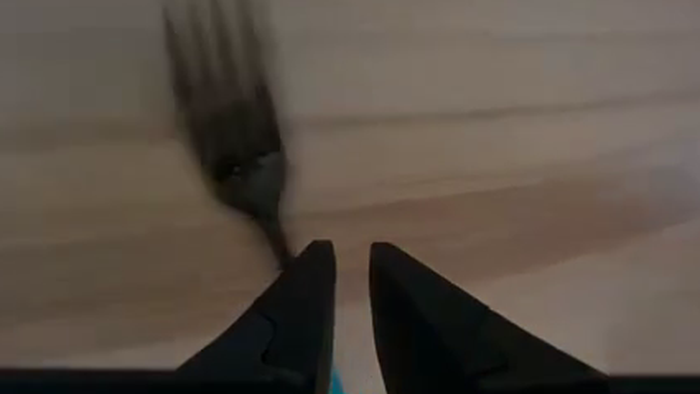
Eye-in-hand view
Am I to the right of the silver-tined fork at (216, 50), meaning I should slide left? Yes
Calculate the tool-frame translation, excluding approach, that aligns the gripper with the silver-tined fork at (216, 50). Left: 3.2 centimetres / up: 4.0 centimetres
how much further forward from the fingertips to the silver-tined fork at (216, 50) 3.1 centimetres
